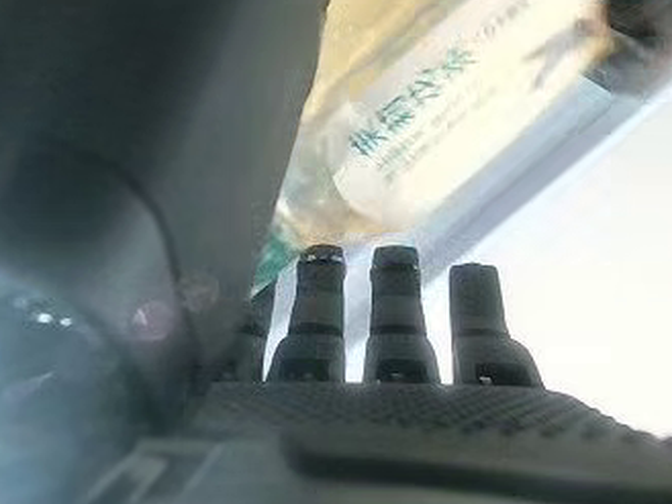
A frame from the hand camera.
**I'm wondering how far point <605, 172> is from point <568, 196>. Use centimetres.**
1.7

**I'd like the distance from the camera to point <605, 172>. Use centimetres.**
27.0

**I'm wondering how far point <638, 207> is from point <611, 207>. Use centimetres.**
1.0

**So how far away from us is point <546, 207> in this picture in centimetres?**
27.9

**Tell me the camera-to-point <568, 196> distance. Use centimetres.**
27.6

